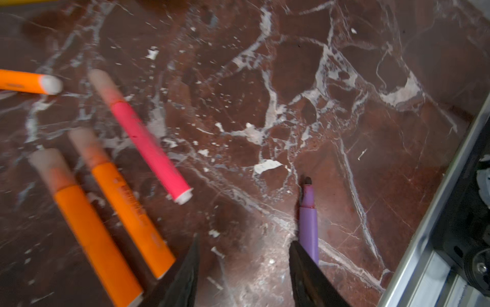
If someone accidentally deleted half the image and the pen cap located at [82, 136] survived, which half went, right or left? right
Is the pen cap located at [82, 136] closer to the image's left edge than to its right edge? yes
